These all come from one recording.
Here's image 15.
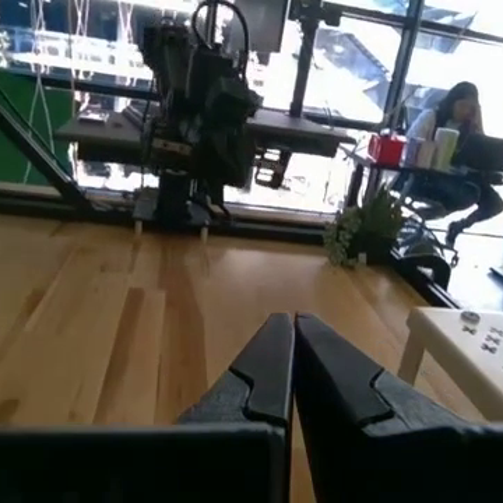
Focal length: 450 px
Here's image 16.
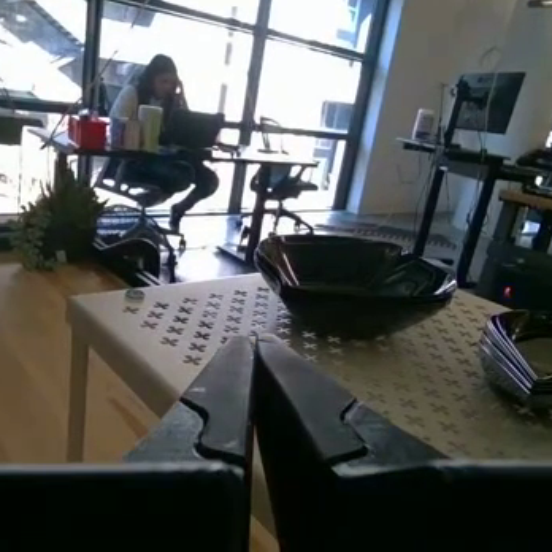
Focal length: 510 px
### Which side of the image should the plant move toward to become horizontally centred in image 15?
left

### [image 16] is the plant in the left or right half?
left

